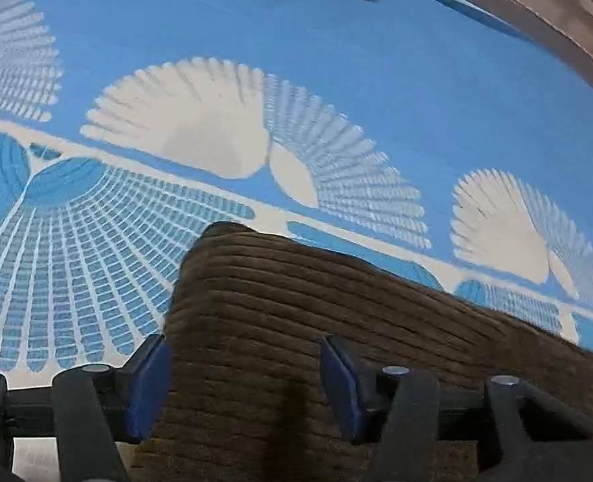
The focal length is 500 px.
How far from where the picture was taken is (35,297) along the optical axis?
0.231 meters

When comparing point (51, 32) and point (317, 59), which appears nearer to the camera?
point (51, 32)

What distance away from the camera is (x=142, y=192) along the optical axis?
0.300 metres

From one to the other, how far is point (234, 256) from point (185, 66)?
9.35 inches

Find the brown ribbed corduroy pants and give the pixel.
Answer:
(331,335)

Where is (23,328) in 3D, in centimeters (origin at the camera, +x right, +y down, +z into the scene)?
(-13.3, 4.4, 21.9)

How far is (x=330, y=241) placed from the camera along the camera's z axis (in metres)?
0.347

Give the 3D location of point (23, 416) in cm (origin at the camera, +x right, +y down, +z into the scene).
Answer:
(-5.2, 3.5, 8.3)

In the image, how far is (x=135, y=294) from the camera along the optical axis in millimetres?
260

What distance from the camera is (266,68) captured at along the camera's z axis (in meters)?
0.438

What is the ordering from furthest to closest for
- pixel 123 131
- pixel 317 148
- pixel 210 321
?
pixel 317 148
pixel 123 131
pixel 210 321

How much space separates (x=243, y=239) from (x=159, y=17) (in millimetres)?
297

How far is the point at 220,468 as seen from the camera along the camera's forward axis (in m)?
0.170

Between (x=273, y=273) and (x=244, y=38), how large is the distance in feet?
1.051

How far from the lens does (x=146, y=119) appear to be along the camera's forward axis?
0.336 m

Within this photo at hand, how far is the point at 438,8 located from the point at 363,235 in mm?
597

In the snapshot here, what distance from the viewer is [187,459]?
16.9cm
